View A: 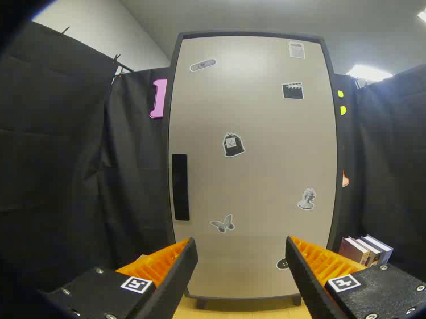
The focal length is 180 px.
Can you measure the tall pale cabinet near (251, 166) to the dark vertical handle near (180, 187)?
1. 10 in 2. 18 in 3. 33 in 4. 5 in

4

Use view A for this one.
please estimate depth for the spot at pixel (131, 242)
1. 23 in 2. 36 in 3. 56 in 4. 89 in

2

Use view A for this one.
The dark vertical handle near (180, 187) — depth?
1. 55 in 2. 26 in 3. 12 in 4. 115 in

3

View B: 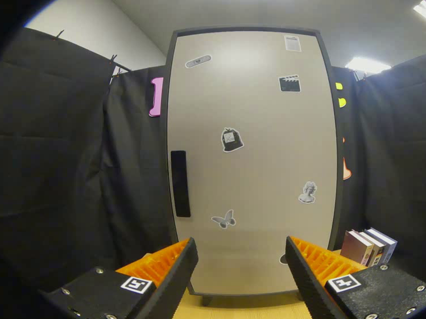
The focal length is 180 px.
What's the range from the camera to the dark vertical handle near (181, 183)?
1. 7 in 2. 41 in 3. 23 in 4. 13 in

4

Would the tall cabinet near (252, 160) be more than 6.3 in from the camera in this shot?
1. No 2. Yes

2

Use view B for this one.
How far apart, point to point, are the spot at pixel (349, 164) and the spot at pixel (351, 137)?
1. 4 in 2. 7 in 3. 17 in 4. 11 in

2

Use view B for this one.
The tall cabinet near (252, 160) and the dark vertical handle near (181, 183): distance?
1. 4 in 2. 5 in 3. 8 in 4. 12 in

2

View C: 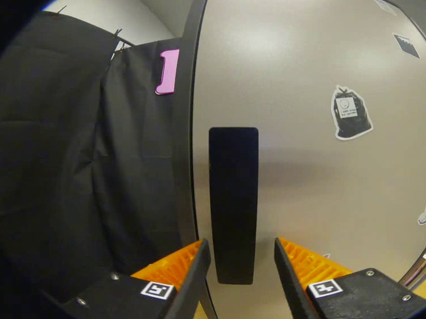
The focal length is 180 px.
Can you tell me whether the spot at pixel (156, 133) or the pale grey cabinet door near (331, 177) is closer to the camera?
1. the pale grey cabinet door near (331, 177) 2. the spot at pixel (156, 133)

1

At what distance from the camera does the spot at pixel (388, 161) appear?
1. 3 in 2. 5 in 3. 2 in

2

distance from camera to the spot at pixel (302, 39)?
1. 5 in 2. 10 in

1

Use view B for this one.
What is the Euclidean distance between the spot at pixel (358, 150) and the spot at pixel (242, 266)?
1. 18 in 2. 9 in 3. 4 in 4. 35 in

4

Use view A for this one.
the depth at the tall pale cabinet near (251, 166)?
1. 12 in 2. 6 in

1

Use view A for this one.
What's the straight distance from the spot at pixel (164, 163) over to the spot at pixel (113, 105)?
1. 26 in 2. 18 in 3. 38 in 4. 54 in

3

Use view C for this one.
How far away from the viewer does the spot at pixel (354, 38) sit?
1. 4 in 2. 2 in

1

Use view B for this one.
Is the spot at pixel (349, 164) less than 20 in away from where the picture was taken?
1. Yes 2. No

2

